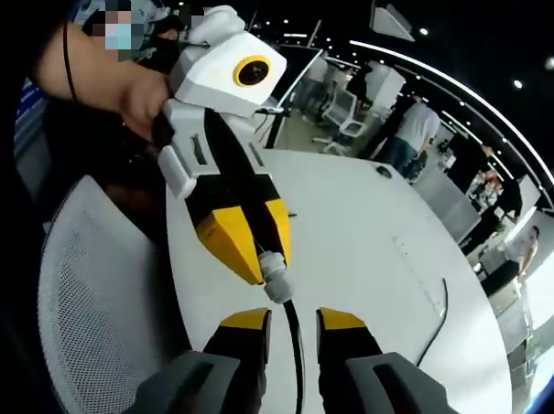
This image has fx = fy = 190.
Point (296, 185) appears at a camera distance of 54.7 cm.
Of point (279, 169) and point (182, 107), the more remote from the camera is point (279, 169).
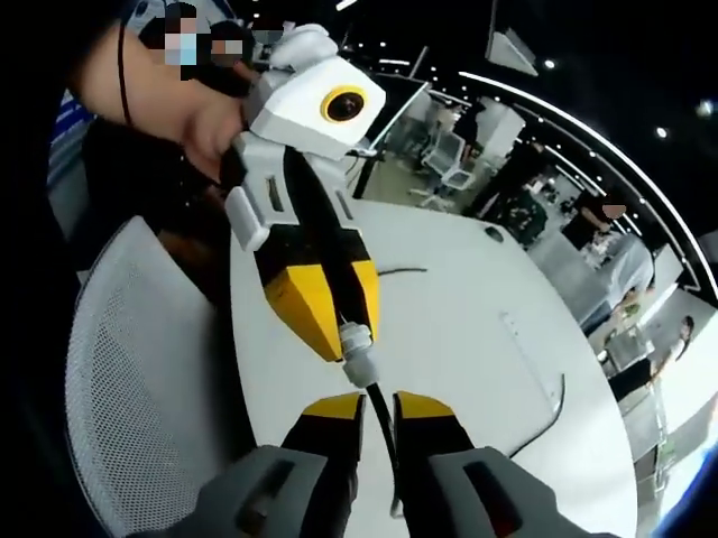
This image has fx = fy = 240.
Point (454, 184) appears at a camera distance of 246.2 cm.
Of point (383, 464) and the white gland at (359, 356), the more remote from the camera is point (383, 464).
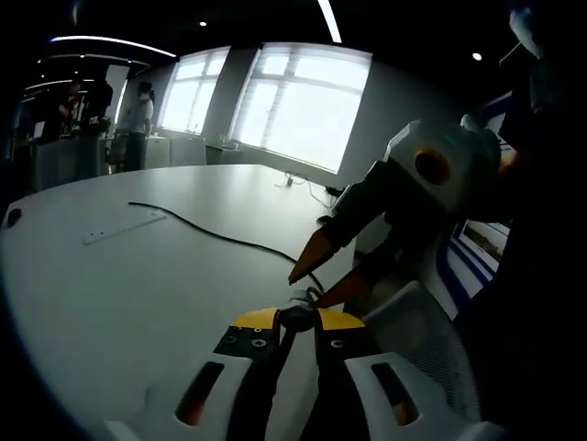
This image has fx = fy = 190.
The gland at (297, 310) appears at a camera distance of 10.4 cm.
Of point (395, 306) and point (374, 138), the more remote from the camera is point (374, 138).
